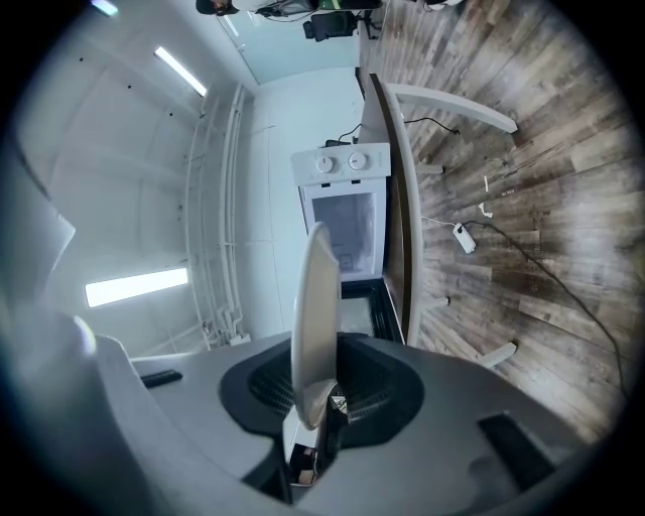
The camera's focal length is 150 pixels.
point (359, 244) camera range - 0.75 metres
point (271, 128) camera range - 2.52 metres
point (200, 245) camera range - 2.31 metres
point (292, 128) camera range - 2.48 metres
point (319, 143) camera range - 2.46 metres
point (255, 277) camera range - 2.79 metres
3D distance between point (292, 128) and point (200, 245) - 2.82 metres
